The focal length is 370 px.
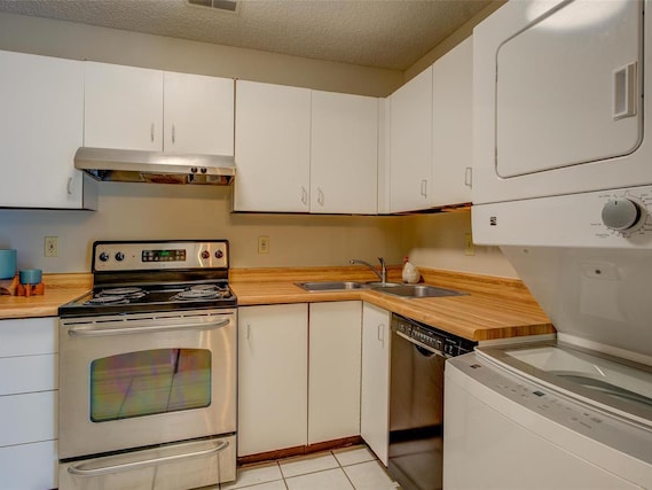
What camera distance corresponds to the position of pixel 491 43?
1145 mm

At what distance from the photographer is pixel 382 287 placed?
2443 millimetres

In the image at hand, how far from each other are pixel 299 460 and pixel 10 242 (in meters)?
1.99

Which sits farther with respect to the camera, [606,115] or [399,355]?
[399,355]

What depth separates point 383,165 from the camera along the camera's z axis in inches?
94.2

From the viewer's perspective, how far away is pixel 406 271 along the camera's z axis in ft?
8.12

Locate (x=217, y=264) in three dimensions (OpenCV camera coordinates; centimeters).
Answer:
(-68, 12, 231)

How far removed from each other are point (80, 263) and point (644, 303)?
254 cm

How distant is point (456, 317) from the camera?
1.37 metres

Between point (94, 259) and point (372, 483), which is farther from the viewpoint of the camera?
point (94, 259)

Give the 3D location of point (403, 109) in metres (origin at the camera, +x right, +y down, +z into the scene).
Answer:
(0.46, -0.80, 2.19)

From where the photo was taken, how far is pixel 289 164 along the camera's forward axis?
220 cm

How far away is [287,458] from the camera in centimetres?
196

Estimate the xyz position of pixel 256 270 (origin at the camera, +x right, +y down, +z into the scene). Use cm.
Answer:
(-46, 17, 245)

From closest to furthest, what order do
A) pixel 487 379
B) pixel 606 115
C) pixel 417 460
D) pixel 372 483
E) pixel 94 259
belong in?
pixel 606 115, pixel 487 379, pixel 417 460, pixel 372 483, pixel 94 259

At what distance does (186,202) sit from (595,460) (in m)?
2.24

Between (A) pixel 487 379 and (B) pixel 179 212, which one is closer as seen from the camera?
(A) pixel 487 379

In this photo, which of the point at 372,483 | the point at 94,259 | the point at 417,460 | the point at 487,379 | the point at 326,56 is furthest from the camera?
the point at 326,56

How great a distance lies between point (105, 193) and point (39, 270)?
542mm

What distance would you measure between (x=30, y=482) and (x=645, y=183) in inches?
92.7

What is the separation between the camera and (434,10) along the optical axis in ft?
6.71

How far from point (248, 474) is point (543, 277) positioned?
64.9 inches

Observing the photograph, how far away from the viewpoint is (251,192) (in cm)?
214
